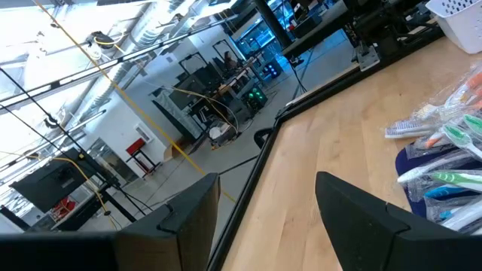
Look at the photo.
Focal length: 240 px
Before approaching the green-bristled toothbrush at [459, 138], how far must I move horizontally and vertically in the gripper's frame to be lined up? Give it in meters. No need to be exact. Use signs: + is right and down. 0.22, 0.03
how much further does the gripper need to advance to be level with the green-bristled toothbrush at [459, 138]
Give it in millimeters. 149
